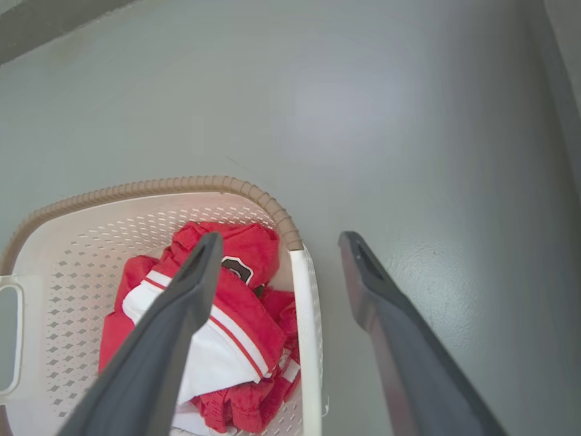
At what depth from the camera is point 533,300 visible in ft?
0.800

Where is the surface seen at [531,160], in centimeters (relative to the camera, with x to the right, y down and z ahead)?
(20.1, -4.8, 25.5)

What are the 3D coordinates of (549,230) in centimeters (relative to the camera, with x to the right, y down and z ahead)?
(20.9, 1.0, 24.7)

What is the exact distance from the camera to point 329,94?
0.306m

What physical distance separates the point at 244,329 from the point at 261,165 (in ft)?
0.571

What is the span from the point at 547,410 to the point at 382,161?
0.777ft

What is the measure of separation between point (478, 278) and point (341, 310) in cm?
11.8

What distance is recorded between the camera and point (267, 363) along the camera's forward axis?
0.695 ft

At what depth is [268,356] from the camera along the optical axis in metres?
0.214

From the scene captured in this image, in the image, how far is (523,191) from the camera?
25.4 cm

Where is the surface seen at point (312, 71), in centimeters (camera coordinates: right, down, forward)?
(2.4, -15.5, 31.4)

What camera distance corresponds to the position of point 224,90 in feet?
1.119

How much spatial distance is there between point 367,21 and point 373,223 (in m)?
0.209

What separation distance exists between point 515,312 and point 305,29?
13.33 inches

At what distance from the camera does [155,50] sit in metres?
0.378

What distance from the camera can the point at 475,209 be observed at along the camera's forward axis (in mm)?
264

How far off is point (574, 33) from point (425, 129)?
0.114 m

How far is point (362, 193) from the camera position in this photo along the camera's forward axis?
288mm
